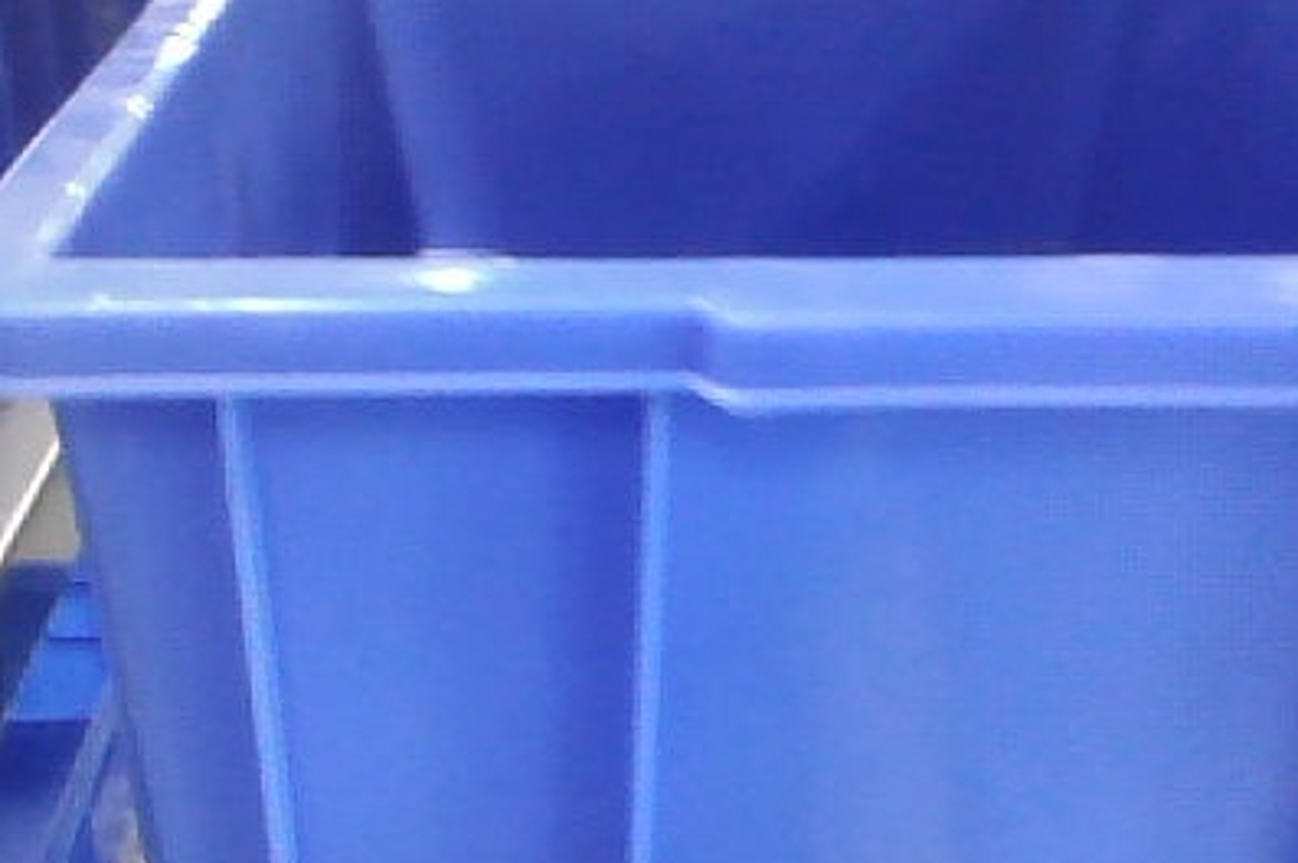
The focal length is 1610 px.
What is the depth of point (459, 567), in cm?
26.8
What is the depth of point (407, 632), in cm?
27.4
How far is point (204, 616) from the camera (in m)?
0.270
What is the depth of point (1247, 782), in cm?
29.5
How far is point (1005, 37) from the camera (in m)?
0.663
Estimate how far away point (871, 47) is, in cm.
66.2
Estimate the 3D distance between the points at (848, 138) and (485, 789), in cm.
47.0
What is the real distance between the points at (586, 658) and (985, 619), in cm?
6.8
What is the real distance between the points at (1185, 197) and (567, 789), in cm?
42.8
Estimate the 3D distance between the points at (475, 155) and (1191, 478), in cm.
47.8
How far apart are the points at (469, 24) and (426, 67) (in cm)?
2.5
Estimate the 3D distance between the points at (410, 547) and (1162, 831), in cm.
15.1
